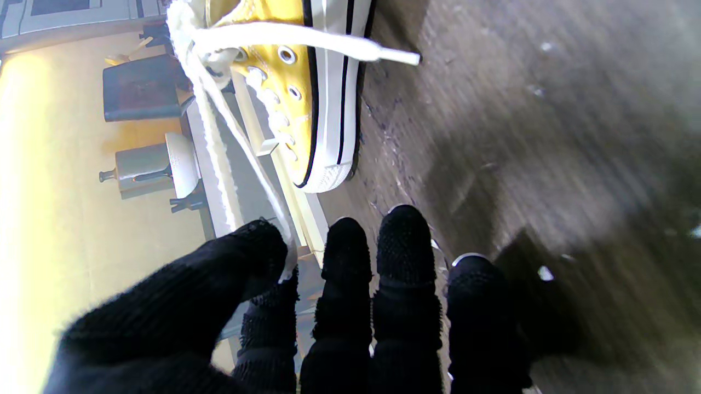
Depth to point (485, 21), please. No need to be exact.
about 8 centimetres
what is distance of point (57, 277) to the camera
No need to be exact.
about 42 centimetres
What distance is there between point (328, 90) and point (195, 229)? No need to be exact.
about 40 centimetres
